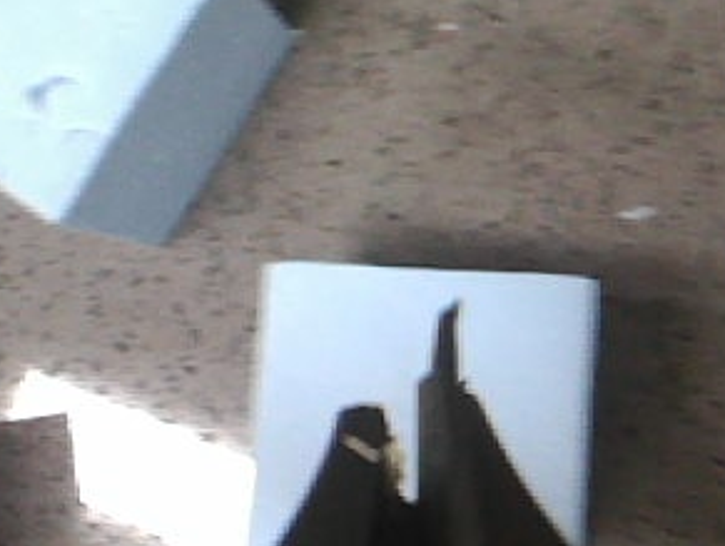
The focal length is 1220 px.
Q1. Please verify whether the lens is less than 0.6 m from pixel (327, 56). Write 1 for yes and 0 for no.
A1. 1

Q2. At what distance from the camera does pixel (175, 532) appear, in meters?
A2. approx. 0.282 m

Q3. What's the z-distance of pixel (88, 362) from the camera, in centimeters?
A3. approx. 28.9 cm

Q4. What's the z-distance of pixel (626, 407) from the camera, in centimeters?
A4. approx. 26.9 cm

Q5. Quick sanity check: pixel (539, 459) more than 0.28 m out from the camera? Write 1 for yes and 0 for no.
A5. 0

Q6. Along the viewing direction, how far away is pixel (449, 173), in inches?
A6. approx. 11.0 in

